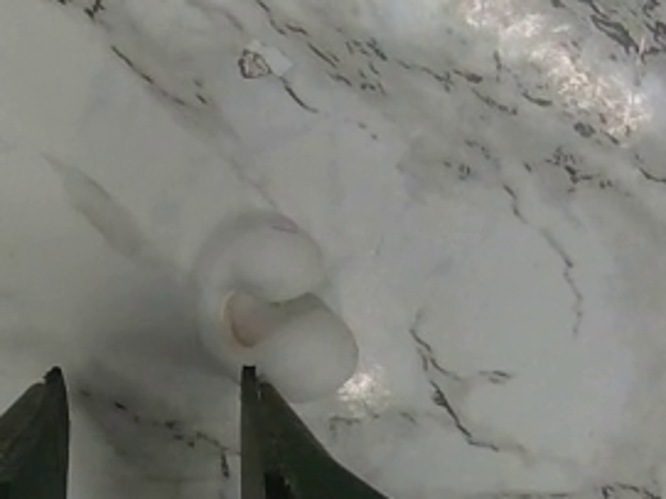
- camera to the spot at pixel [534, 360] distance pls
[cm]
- 16.7 cm
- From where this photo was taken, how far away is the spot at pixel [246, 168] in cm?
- 14.7 cm
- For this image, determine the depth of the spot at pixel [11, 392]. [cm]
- 15.4 cm
